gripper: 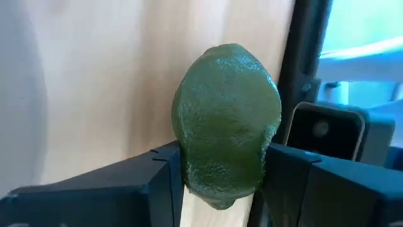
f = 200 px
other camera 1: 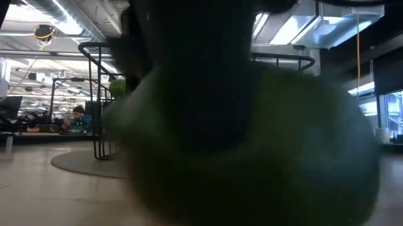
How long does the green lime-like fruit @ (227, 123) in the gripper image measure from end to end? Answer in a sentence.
The length of the green lime-like fruit @ (227, 123) in the gripper image is about 7.3 cm.
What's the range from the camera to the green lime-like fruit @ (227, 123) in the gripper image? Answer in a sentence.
In camera coordinates, the green lime-like fruit @ (227, 123) in the gripper image has a depth of 8.7 cm.
